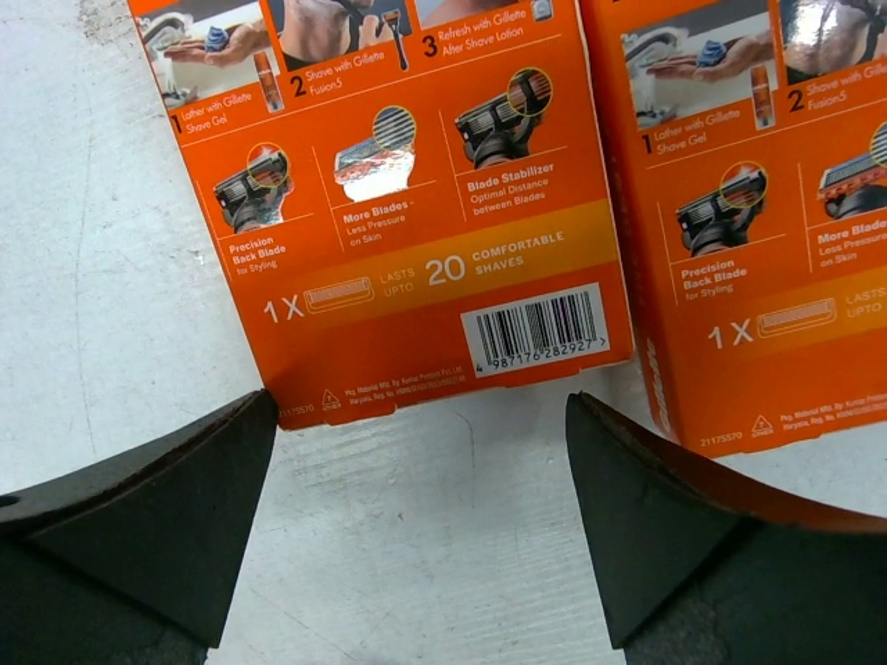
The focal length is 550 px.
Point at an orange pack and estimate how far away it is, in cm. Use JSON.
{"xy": [392, 155], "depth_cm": 12.6}
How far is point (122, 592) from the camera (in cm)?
7.9
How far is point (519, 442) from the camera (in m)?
0.175
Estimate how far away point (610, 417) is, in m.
0.120
